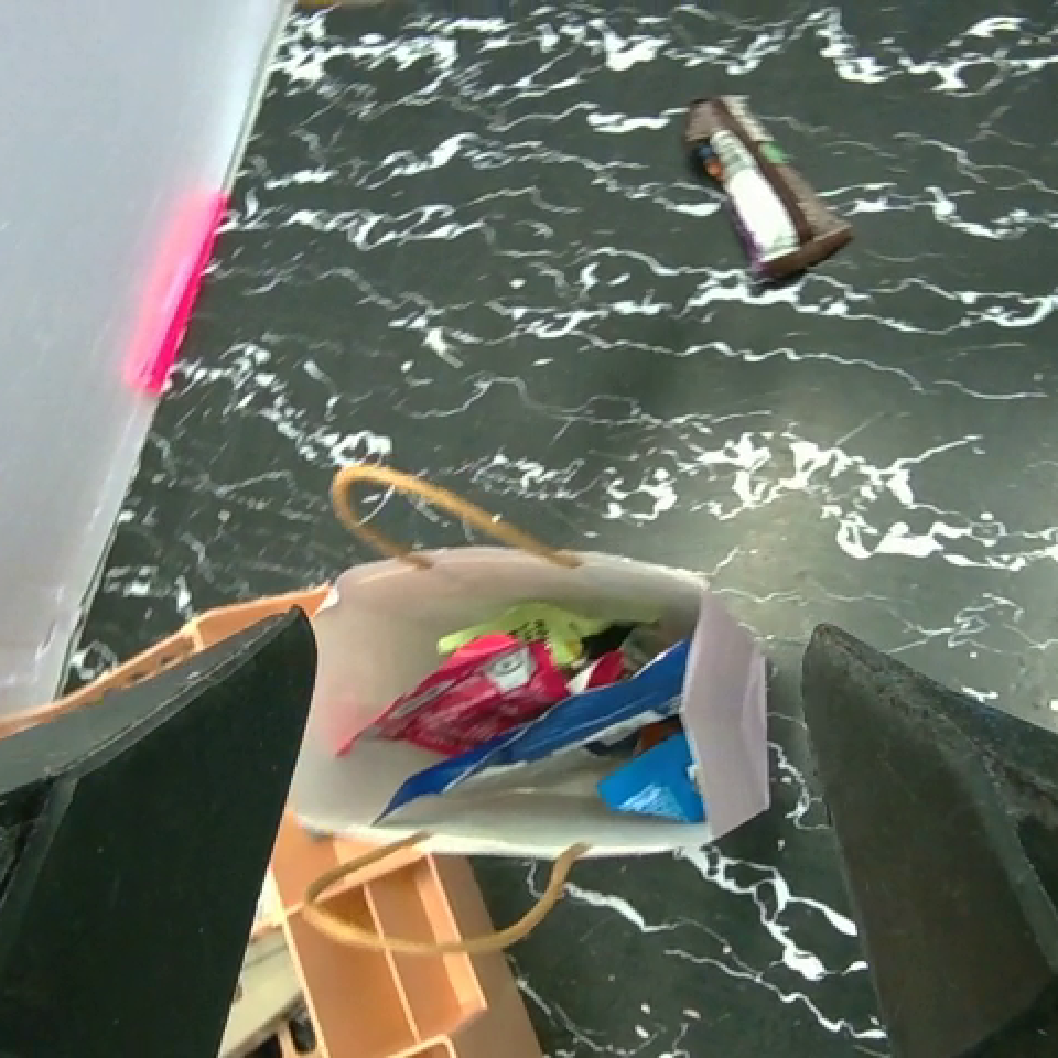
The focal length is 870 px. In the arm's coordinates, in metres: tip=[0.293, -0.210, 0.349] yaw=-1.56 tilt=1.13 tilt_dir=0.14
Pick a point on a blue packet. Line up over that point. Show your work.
Blue packet: at (580, 728)
Going straight down, the gripper lands at: (674, 689)
Gap right in the image: about -0.039 m
Gap up in the image: about -0.012 m
Image right, in the arm's axes = (cos(yaw), sin(yaw)) = (cos(-1.56), sin(-1.56)) = (0.011, -1.000)
Image up, in the arm's axes = (-sin(yaw), cos(yaw)) = (1.000, 0.011)
Move = gap right * image right + gap up * image up = -0.039 * (0.011, -1.000) + (-0.012) * (1.000, 0.011) = (-0.012, 0.039) m
New position = tip + move = (0.293, -0.210) + (-0.012, 0.039) = (0.281, -0.171) m
Length of the move = sqrt((-0.012)^2 + 0.039^2) = 0.041 m
Lined up before the move (within 0.02 m)? 0.041 >= 0.02, so no
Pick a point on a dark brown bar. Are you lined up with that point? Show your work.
Dark brown bar: at (761, 188)
Going straight down, the gripper lands at: (674, 689)
Gap right in the image: about 0.030 m
Gap up in the image: about 0.291 m
Image right, in the arm's axes = (cos(yaw), sin(yaw)) = (cos(-1.56), sin(-1.56)) = (0.011, -1.000)
Image up, in the arm's axes = (-sin(yaw), cos(yaw)) = (1.000, 0.011)
Move = gap right * image right + gap up * image up = 0.030 * (0.011, -1.000) + 0.291 * (1.000, 0.011) = (0.291, -0.027) m
New position = tip + move = (0.293, -0.210) + (0.291, -0.027) = (0.584, -0.237) m
Length of the move = sqrt(0.291^2 + (-0.027)^2) = 0.292 m
Lined up (within 0.02 m)? 0.292 >= 0.02, so no
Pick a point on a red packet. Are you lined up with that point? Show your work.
Red packet: at (452, 695)
Going straight down, the gripper lands at: (674, 689)
Gap right in the image: about -0.094 m
Gap up in the image: about 0.001 m
Image right, in the arm's axes = (cos(yaw), sin(yaw)) = (cos(-1.56), sin(-1.56)) = (0.011, -1.000)
Image up, in the arm's axes = (-sin(yaw), cos(yaw)) = (1.000, 0.011)
Move = gap right * image right + gap up * image up = -0.094 * (0.011, -1.000) + 0.001 * (1.000, 0.011) = (0.000, 0.094) m
New position = tip + move = (0.293, -0.210) + (0.000, 0.094) = (0.293, -0.116) m
Length of the move = sqrt(0.000^2 + 0.094^2) = 0.094 m
Lined up (within 0.02 m)? 0.094 >= 0.02, so no
